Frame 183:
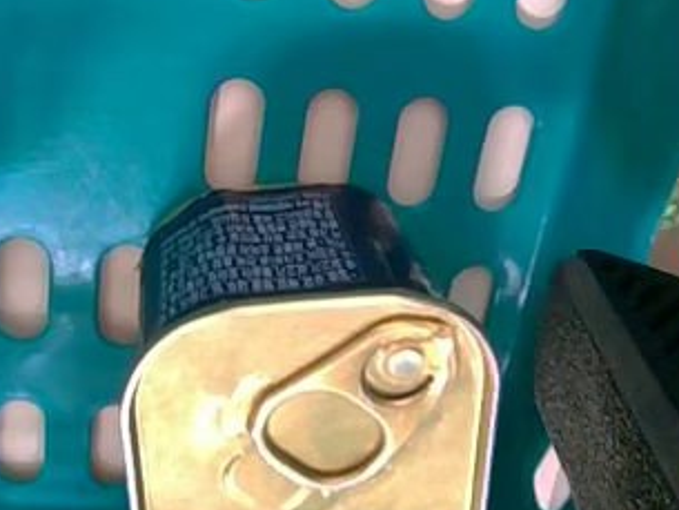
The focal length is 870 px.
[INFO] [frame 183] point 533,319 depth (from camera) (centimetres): 18.8
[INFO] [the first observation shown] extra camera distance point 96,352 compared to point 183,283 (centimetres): 4.3
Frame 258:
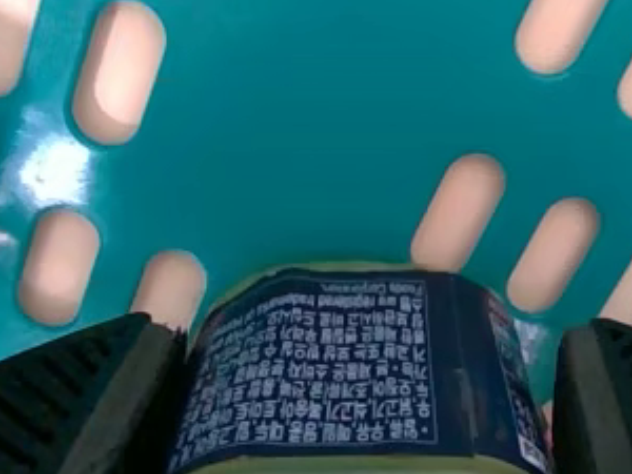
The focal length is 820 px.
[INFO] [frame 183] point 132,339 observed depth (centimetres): 17.7
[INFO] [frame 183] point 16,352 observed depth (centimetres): 17.3
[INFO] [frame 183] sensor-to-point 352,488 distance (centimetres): 14.1
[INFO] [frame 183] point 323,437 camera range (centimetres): 13.5
